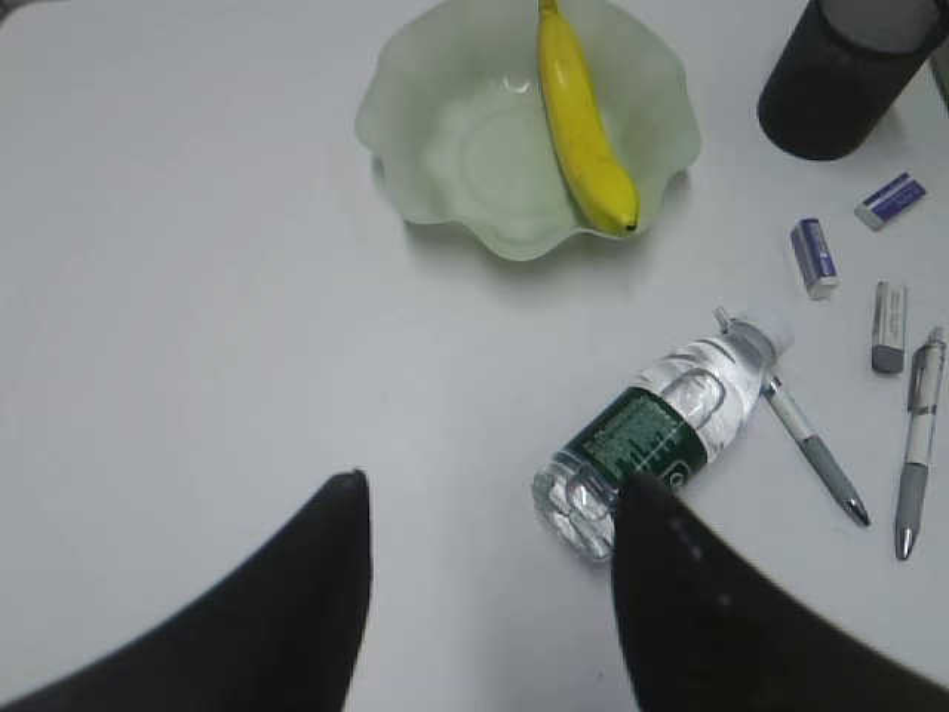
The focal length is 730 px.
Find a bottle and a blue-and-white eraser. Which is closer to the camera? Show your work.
Bottle: at (687, 407), depth ~ 38.9 cm
Blue-and-white eraser: at (900, 193), depth ~ 48.5 cm
Compare the depths: 38.9 < 48.5
Answer: bottle
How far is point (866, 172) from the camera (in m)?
0.506
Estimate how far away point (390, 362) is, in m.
0.455
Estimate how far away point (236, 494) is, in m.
0.426
